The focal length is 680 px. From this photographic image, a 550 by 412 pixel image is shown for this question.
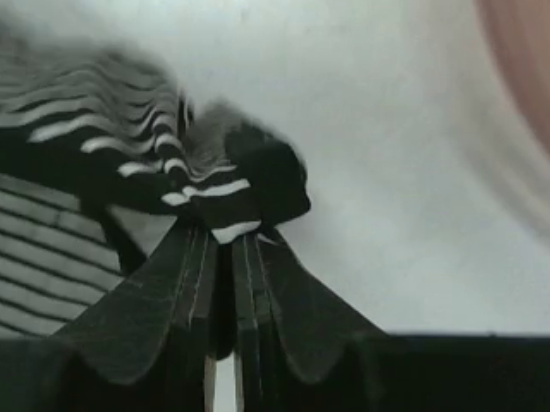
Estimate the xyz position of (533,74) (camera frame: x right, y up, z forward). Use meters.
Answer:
(0.145, 0.075, 0.384)

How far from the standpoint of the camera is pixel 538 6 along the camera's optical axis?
37.6 centimetres

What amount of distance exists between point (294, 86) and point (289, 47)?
0.072 ft

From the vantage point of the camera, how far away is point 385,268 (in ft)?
1.317

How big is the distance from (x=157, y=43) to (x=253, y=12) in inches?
2.19

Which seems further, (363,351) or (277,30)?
(277,30)

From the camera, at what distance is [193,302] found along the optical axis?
93mm

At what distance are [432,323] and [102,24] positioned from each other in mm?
255

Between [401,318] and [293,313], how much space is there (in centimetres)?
33.1

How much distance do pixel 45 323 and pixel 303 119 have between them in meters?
0.175

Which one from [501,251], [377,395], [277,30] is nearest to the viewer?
[377,395]

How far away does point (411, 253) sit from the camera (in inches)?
15.77

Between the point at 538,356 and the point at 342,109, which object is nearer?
the point at 538,356

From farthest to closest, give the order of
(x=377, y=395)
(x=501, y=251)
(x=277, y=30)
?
(x=501, y=251) > (x=277, y=30) > (x=377, y=395)

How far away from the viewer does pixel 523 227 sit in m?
0.403

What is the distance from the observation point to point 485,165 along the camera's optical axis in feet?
1.292

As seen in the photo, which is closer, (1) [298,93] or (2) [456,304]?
(1) [298,93]

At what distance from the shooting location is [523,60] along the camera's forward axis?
15.05 inches

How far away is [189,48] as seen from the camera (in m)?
0.365

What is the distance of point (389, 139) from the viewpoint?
1.265 feet

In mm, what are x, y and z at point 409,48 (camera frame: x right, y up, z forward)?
(75, 88, 376)

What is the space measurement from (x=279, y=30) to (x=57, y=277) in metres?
0.178

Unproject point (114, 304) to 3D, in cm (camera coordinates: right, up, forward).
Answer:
(-2.1, -1.3, 9.0)
